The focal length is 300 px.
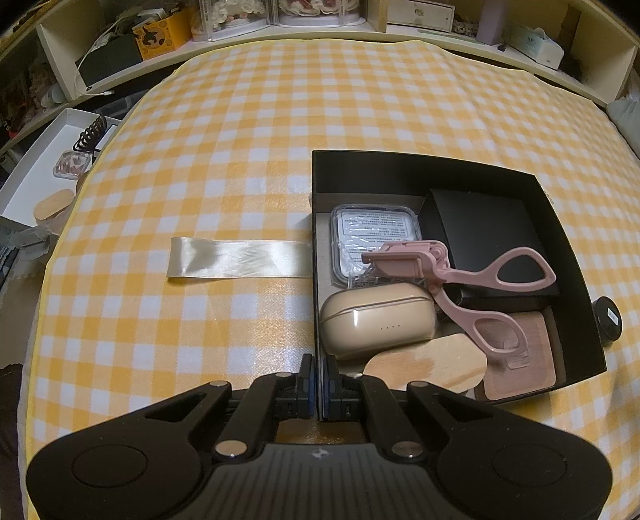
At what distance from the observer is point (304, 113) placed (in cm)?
30.1

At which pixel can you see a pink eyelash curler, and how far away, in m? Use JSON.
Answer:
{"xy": [460, 275], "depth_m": 0.172}

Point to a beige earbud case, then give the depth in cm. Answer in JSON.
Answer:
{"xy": [378, 320], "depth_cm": 16.9}

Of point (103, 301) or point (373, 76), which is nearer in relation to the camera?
point (103, 301)

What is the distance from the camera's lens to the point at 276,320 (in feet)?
0.685

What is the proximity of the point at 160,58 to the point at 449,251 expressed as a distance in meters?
0.657

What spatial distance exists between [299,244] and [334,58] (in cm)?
35.6

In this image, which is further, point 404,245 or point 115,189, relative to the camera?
point 115,189

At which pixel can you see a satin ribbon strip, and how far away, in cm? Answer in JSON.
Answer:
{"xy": [236, 261], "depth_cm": 22.3}

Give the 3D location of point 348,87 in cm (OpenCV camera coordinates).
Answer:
(3.8, -27.1, 32.7)

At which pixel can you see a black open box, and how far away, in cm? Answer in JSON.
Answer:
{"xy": [400, 167], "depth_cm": 20.6}

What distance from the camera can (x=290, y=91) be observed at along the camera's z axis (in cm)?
32.0

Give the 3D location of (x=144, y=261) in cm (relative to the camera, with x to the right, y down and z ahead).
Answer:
(-14.9, -2.6, 22.2)

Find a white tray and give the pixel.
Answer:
(44, 175)

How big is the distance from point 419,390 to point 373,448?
0.034 metres

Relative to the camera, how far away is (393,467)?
5.4 centimetres

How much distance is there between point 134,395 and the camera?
0.180 meters

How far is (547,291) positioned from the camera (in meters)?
0.178

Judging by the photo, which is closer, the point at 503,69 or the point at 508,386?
the point at 508,386

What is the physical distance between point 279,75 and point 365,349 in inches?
15.32

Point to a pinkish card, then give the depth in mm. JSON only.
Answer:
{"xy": [524, 360], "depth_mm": 182}

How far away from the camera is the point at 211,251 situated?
221mm

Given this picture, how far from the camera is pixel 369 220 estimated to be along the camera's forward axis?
0.238 m
